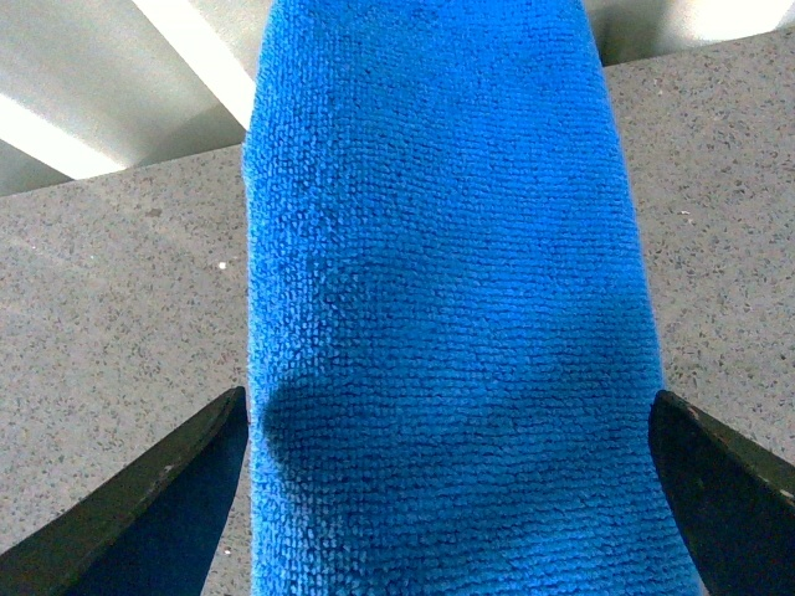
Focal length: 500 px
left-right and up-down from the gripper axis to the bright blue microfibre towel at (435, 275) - left 0.0 in, up 0.8 in
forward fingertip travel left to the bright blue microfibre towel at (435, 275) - 0.9 in
